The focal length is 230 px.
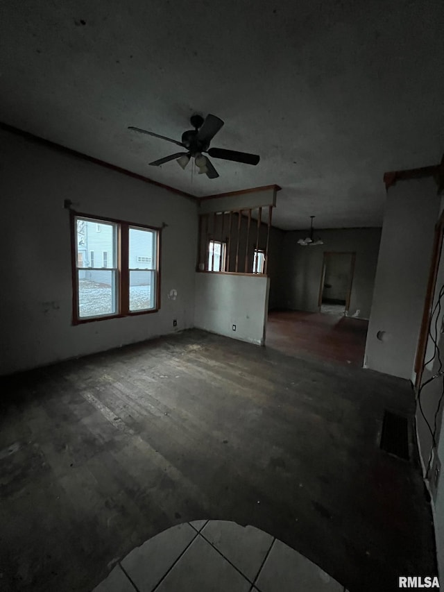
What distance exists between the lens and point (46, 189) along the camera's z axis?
295 cm

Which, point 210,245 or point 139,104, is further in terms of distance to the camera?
point 210,245

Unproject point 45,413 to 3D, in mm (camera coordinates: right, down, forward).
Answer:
(-1655, 1105, 2189)

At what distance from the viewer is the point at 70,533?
1244 mm

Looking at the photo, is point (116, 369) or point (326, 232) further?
point (326, 232)

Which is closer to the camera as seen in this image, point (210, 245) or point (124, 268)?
point (124, 268)

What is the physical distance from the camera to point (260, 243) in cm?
743

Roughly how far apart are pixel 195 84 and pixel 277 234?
22.3 feet

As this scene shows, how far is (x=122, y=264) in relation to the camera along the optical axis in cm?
384

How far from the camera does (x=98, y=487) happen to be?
1505 mm

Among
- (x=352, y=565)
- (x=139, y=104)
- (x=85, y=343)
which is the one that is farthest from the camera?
(x=85, y=343)

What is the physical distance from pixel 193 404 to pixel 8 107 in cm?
344

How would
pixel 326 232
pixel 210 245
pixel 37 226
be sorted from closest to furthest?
pixel 37 226, pixel 210 245, pixel 326 232

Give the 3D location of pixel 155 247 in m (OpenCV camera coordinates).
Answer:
(-1.26, -0.91, 4.40)

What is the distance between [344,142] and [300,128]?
0.58 meters

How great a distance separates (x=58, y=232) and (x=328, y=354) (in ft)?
14.9

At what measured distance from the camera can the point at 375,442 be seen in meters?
2.01

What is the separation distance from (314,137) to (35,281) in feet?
12.1

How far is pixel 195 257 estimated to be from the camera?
5.19 m

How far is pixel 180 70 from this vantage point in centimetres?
173

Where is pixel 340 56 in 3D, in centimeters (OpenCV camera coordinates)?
(77, -156, 152)

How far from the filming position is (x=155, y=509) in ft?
4.54

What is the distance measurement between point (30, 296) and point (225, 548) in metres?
3.27
